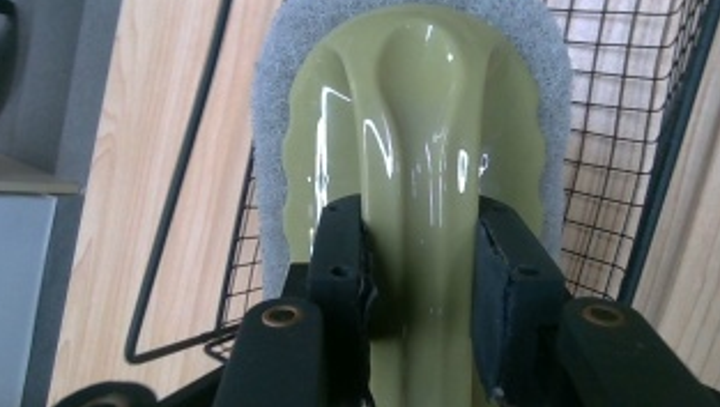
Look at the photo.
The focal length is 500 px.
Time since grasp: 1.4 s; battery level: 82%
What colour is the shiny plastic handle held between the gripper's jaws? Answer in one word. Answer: Green
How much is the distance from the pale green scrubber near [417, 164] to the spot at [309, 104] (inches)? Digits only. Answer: 1
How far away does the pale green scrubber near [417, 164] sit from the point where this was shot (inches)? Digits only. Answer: 3
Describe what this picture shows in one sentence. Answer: A black gripper holds a shiny green scrubber with a grey pad above a dark wire basket on a light wood surface.
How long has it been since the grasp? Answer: 1.4 seconds
